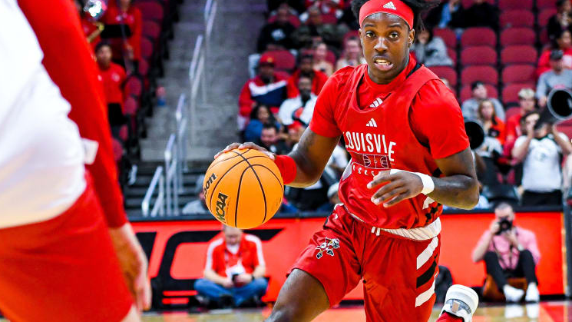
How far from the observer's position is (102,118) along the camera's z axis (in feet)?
6.90

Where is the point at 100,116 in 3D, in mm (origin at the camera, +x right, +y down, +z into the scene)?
(-396, -95, 2096)

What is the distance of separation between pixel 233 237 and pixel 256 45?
21.4 ft

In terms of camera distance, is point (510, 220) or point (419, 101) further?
point (510, 220)

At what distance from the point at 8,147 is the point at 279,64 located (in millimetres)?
13183

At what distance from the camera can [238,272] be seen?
11.1 m

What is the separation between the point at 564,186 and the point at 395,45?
791 cm

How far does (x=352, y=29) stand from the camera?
15715 mm

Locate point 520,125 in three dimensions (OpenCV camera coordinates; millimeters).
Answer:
(2974, -450, 12110)

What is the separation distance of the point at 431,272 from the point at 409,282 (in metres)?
0.14

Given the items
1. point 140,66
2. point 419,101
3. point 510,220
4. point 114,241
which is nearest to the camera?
point 114,241

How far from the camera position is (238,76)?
1645cm

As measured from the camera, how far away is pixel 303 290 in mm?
4222

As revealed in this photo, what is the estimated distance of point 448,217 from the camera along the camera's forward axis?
11.1 metres

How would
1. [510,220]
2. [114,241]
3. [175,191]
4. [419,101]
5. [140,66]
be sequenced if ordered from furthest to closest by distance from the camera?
[140,66] > [175,191] > [510,220] > [419,101] > [114,241]

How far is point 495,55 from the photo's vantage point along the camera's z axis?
48.6ft

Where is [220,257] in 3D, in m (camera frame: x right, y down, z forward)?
(-0.75, 1.11, 11.14)

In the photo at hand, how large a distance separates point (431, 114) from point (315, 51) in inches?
390

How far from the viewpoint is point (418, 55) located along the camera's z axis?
46.5 feet

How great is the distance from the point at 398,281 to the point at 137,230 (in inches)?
299

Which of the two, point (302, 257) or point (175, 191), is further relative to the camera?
point (175, 191)

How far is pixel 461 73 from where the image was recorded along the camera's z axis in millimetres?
14481

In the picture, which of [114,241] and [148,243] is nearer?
[114,241]
